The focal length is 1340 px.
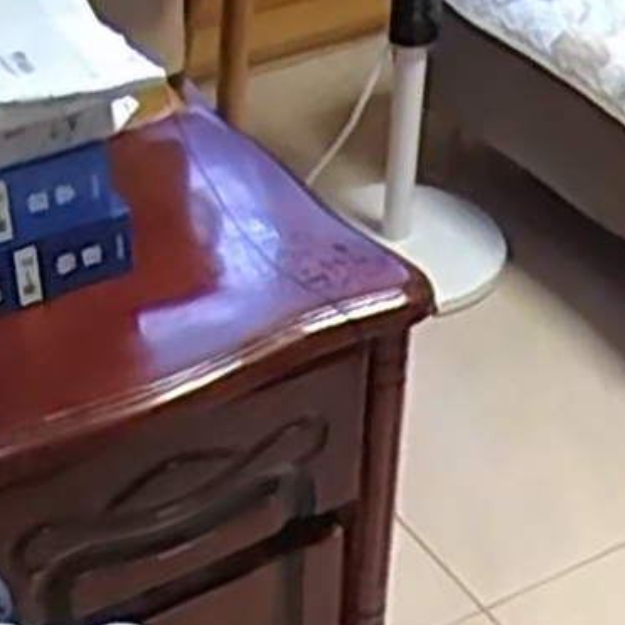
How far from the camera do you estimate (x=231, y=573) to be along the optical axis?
1.217 m

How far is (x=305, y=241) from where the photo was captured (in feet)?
3.916

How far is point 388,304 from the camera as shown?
3.718 ft

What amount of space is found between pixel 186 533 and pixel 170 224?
29.6 cm

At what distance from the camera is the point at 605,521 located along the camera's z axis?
164.0 cm

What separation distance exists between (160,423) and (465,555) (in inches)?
26.40

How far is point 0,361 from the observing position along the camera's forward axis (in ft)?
3.680

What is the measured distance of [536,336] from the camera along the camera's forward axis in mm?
1950

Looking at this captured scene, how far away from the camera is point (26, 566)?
102.4 cm

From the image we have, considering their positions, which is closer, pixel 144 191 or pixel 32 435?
pixel 32 435

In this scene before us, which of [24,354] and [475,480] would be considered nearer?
[24,354]

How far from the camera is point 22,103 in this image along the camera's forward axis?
0.980 meters

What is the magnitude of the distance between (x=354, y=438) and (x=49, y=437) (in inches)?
12.47

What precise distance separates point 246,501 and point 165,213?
0.286m

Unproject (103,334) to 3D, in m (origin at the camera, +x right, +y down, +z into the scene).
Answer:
(-0.186, 0.019, 1.191)

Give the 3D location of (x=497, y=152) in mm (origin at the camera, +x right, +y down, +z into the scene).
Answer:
(278, -240, 2110)

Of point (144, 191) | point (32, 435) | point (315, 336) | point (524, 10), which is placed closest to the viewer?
point (32, 435)

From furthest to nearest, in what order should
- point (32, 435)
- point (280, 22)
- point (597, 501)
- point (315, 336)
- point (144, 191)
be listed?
point (280, 22), point (597, 501), point (144, 191), point (315, 336), point (32, 435)

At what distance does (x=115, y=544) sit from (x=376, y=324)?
0.284 meters

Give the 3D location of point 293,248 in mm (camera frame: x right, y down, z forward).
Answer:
(-17, -55, 1180)

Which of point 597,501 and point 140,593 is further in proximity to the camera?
point 597,501

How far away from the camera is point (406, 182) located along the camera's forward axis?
2096 millimetres

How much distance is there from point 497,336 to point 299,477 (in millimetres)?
818
